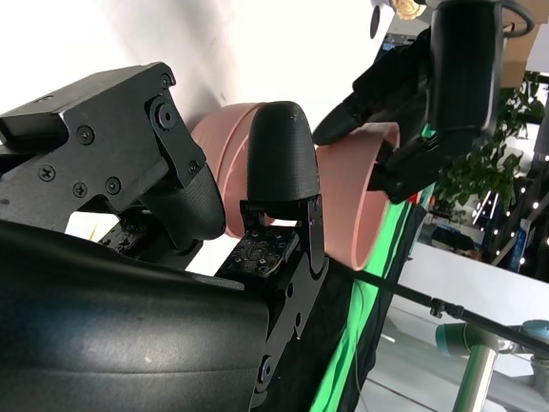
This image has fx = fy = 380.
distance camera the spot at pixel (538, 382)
145 cm
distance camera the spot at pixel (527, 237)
526 cm
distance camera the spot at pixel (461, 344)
133 cm
